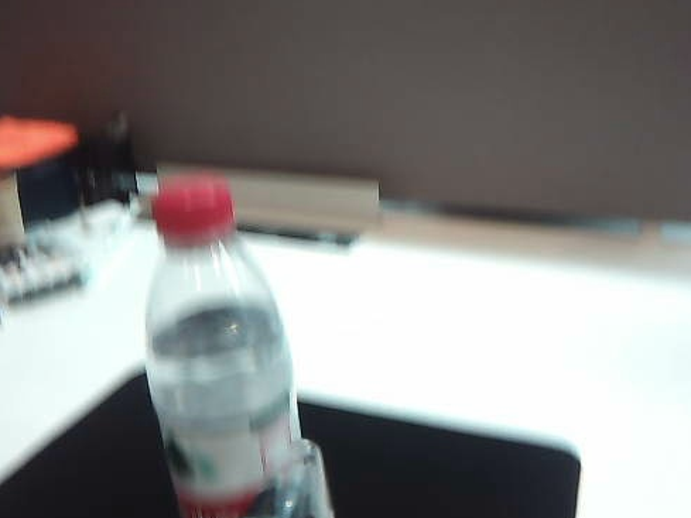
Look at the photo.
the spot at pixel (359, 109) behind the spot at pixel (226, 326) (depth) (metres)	0.548
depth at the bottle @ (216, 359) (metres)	0.262
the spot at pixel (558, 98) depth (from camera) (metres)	0.698
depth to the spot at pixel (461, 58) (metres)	0.725
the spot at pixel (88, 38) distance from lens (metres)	0.956
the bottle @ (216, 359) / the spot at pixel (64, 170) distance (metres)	0.764
